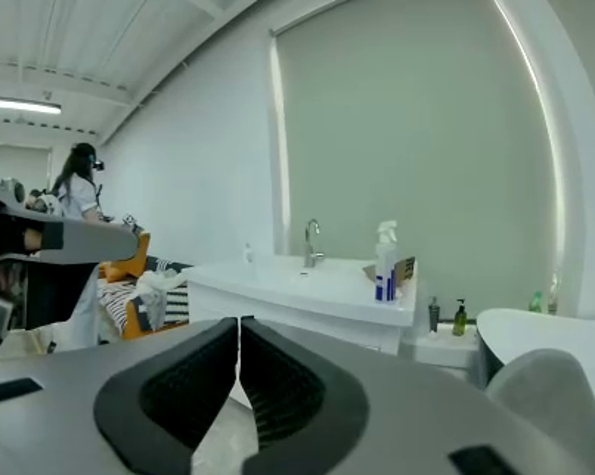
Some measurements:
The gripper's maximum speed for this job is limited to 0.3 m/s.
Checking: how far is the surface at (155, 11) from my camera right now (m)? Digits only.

1.11

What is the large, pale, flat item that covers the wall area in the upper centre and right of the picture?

It is a pale grey-green roller blind with light showing along its edges.

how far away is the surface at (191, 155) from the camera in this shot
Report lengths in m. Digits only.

1.81

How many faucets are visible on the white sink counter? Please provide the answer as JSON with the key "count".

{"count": 1}

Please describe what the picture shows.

The picture shows a bright room viewed past a dark gripper, with a white sink unit, several bottles, part of a white tub-like basin at the right, and a person wearing a headset beside striped and orange furnishings at the left.

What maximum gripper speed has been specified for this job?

The specified maximum gripper speed is 0.3 m/s.

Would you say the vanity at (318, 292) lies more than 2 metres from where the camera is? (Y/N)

N

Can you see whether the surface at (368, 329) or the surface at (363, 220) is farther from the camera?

surface at (363, 220)

